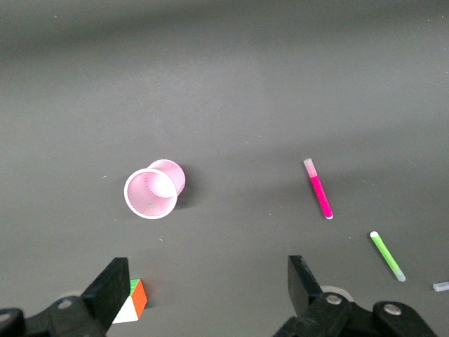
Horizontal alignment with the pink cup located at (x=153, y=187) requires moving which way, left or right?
To reach the pink cup located at (x=153, y=187), the hand has to go left.
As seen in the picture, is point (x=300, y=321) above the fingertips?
No.
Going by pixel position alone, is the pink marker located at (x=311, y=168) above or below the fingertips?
In the photo, the pink marker located at (x=311, y=168) is above the fingertips.
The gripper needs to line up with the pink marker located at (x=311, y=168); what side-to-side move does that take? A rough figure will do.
Lining my fingers up with the pink marker located at (x=311, y=168) takes a sideways move of 17cm right.
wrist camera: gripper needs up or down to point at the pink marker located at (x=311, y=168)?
Judging by the wrist camera, the tool tip reaches alignment with the pink marker located at (x=311, y=168) by moving up.
